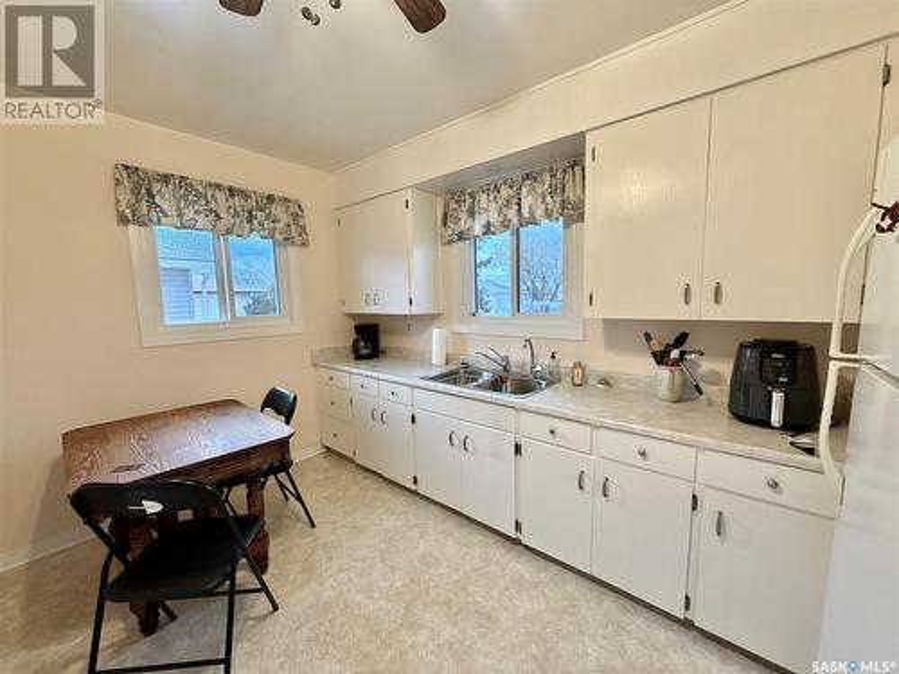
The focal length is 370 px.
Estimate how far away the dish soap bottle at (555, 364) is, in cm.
238.5
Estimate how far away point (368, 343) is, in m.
3.32
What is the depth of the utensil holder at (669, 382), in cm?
177.2
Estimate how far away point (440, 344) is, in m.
2.87
